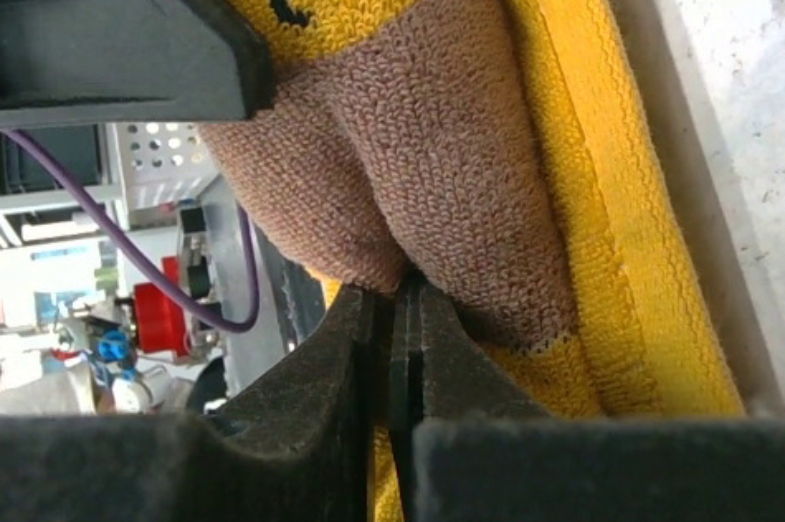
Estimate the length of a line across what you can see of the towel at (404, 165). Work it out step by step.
Physical size ≈ 7.0 cm
Edge pixels: (252, 216), (634, 88)
Size in the image = √((634 − 252)² + (216 − 88)²) = 403 px
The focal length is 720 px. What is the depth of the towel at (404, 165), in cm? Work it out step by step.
Distance from the camera = focal length × physical size ÷ size in the image = 720 × 7.0 ÷ 403 = 12.5 cm
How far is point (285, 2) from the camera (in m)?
0.112
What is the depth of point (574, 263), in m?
0.118
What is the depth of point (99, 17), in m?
0.118
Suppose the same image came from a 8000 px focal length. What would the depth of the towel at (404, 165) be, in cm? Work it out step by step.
Distance from the camera = focal length × physical size ÷ size in the image = 8000 × 7.0 ÷ 403 = 139.0 cm
